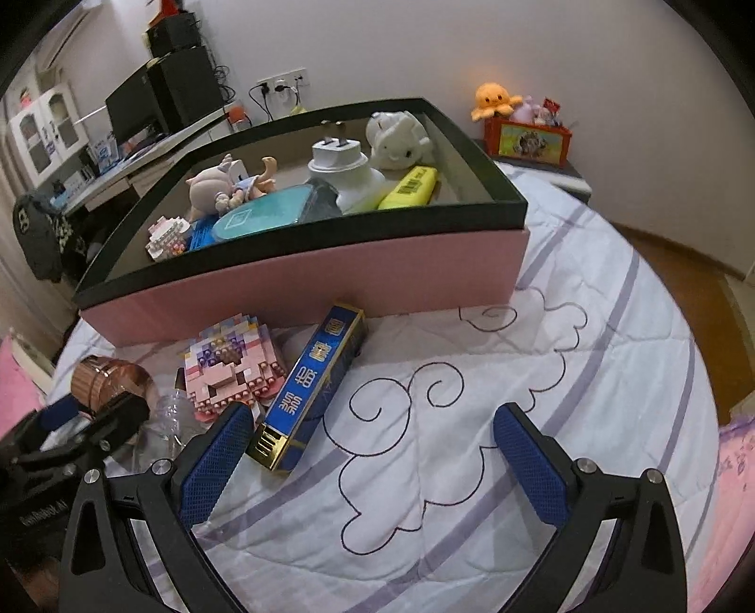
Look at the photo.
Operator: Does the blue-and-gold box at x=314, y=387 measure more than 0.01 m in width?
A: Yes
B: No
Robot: A: Yes
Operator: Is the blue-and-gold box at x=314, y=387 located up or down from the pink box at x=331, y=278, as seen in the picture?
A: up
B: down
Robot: B: down
